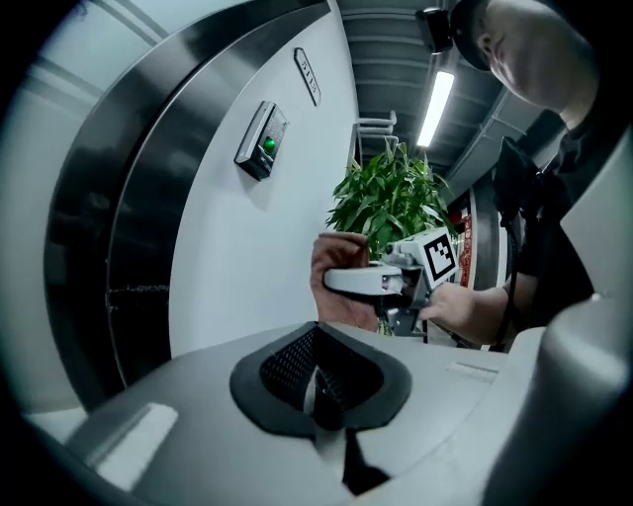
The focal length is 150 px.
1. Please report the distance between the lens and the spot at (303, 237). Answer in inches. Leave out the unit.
24.0
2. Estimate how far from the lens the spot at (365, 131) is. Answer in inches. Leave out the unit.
65.1
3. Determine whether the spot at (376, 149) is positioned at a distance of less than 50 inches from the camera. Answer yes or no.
No.
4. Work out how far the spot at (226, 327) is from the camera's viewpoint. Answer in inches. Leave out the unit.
11.6
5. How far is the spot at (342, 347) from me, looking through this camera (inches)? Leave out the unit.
3.0
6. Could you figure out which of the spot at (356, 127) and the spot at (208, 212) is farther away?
spot at (356, 127)
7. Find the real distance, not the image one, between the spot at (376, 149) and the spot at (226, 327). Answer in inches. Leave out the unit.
109.3
